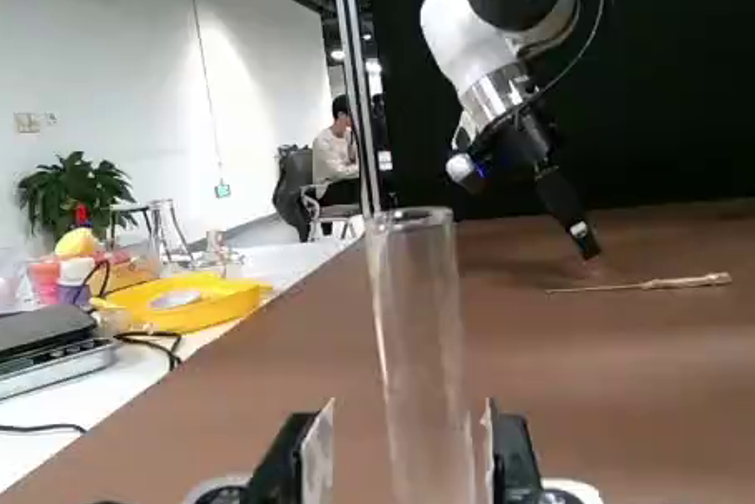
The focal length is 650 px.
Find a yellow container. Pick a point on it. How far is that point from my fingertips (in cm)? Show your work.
Where the fingertips would meet: at (407, 443), depth ≈ 15.6 cm
Yellow container: at (226, 300), depth ≈ 78.6 cm
Forward = object depth − fingertip depth = 78.6 − 15.6 = 63.0 cm
Right of the fingertips ≈ -25.4 cm
Down from the fingertips ≈ 3.1 cm
Total distance = √(forward² + right² + down²) = √(63.0² + (-25.4)² + 3.1²) = 68.0 cm
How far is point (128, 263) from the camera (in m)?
0.96
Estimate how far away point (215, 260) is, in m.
0.97
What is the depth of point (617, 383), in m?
0.47
